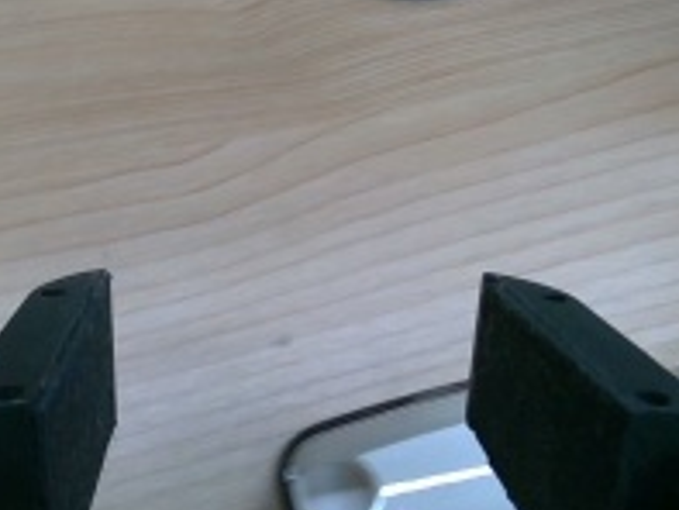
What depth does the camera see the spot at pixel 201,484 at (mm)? 137 mm
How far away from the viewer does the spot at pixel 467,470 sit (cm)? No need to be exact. 14 cm
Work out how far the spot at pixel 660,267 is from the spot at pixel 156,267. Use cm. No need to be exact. 11 cm
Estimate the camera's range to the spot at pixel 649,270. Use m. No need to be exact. 0.18 m
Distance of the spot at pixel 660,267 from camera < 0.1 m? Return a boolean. false
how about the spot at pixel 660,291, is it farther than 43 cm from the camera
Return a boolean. false
